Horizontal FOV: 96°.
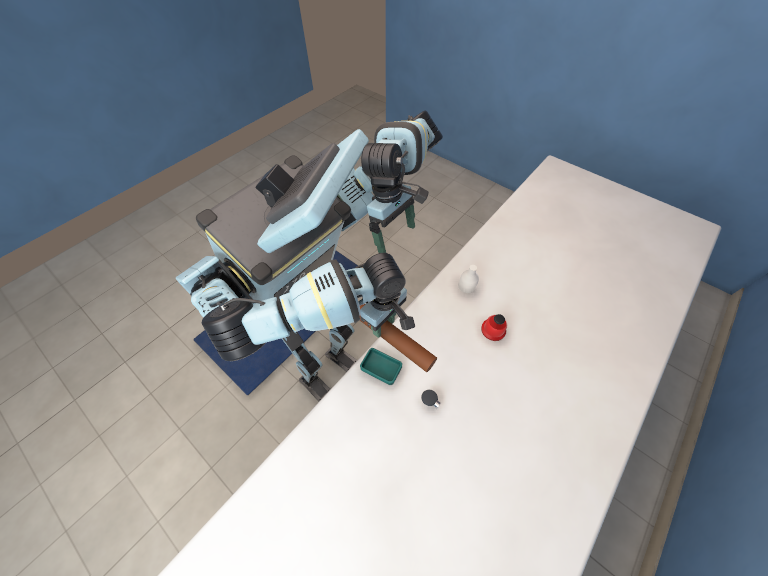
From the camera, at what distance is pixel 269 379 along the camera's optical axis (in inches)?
80.67

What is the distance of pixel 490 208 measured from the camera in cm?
284.9

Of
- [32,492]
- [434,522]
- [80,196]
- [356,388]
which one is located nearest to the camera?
[434,522]

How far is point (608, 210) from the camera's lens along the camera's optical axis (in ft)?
5.006

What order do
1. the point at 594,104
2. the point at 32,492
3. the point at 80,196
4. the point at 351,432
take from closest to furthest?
the point at 351,432
the point at 32,492
the point at 594,104
the point at 80,196

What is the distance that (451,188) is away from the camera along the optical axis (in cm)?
298.9

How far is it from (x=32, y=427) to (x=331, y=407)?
2.002 metres

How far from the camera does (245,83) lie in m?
3.300

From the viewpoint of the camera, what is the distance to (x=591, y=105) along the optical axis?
7.166 feet

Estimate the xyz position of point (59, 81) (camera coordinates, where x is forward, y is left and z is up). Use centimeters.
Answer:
(232.1, 217.1, 138.1)

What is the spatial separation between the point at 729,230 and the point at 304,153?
3.226 m

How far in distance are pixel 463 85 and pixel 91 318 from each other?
309.7 centimetres

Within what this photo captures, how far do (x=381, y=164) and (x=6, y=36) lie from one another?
2.870m

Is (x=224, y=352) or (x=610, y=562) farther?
(x=610, y=562)

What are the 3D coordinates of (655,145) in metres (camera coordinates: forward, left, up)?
(2.101, -1.644, 0.863)

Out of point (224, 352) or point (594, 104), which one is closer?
point (224, 352)

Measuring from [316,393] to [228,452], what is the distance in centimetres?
53.1

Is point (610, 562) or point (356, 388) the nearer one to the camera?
point (356, 388)

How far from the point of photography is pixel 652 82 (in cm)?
192.4

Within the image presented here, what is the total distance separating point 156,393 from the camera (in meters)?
2.005

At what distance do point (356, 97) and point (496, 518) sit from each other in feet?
13.260

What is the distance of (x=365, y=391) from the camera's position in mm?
1082

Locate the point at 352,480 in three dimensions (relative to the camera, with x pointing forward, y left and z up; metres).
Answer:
(0.946, 0.086, -0.525)
